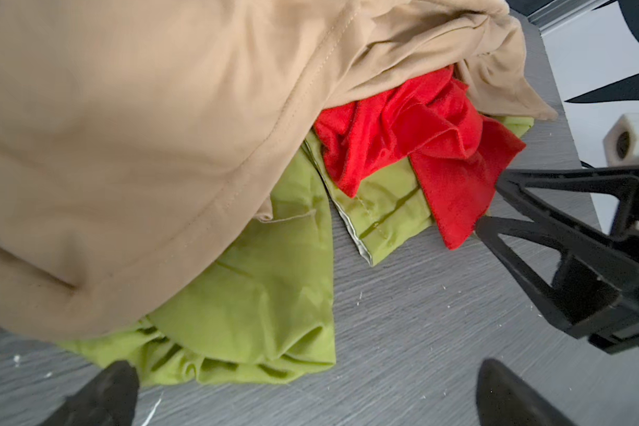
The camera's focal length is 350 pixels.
Determine, in the wrist camera frame, whether the TCP must shift up or down to point straight at the tan cloth @ <147, 28>.
up
what sideways move puts the gripper in line with the red cloth @ <422, 121>? Use millimetres. Leave out the unit. Count right as positive.
+83
Up or down, and how much, to bring the fingers in line with the red cloth @ <422, 121> in the wrist camera picture? Use millimetres. Leave out the unit. Use signs: + is down.
-20
Left or right of the gripper: the tan cloth @ <147, 28>?
left
200 mm forward along the gripper axis — would that still leave it short of the tan cloth @ <147, 28>? Write 1 for yes and 0 for no.
0
From the fingertips, how far forward (along the gripper axis) is the red cloth @ <422, 121>? Use millimetres. Leave out the unit.
159
